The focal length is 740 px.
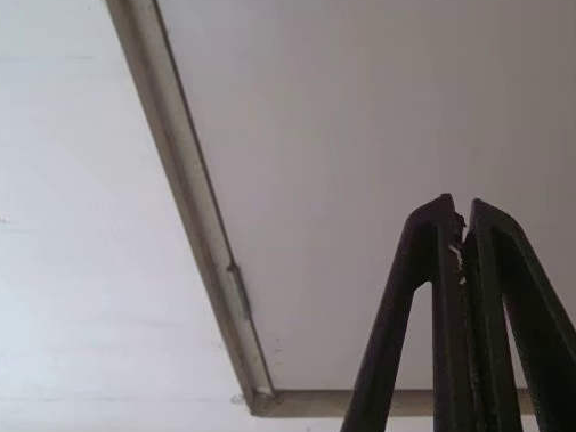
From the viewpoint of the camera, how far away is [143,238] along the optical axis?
2.999ft

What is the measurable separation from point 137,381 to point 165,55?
1.827ft

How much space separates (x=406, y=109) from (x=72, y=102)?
1.101 ft

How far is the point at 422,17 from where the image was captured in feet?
2.299

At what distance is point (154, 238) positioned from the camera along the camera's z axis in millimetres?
912

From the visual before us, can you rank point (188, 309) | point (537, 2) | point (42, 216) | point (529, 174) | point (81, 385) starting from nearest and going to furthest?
point (537, 2), point (529, 174), point (42, 216), point (188, 309), point (81, 385)

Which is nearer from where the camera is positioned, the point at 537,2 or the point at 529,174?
the point at 537,2

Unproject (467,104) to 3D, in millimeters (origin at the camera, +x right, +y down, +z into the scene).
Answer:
(187, -117, 761)

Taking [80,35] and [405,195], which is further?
[405,195]

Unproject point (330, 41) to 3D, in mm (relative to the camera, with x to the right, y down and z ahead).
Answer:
(43, -169, 733)

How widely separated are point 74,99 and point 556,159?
50.7 centimetres

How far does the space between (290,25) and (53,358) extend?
2.107 feet

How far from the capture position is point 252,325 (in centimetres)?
106.8

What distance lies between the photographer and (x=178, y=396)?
115.3 centimetres

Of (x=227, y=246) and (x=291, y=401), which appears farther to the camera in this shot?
(x=291, y=401)

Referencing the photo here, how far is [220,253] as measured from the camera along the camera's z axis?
964 mm

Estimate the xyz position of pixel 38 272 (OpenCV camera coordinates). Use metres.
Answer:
(-0.307, 0.072, 0.980)

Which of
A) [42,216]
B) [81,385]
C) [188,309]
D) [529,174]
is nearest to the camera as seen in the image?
[529,174]

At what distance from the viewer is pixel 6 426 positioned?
127.8 cm

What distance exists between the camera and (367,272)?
96.1 cm

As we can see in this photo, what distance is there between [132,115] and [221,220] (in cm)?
19.1

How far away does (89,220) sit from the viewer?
0.902 meters

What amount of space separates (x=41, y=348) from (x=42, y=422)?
0.727 feet
